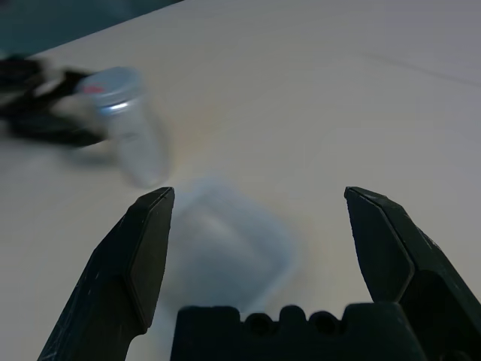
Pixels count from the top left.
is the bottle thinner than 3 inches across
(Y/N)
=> Y
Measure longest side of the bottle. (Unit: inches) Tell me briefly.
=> 5 inches, roughly.
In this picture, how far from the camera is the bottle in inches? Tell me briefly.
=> 10 inches or so.
